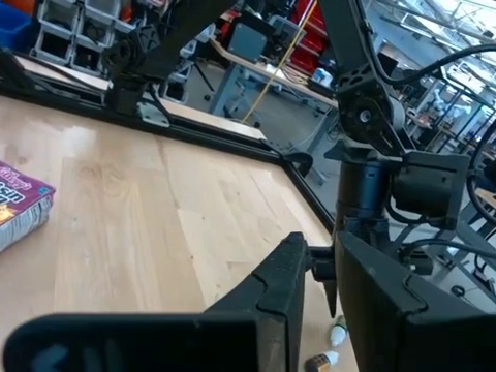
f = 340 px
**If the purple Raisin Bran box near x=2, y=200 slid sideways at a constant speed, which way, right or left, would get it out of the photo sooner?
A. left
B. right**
A.

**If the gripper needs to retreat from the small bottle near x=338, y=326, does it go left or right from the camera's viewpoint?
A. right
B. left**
B.

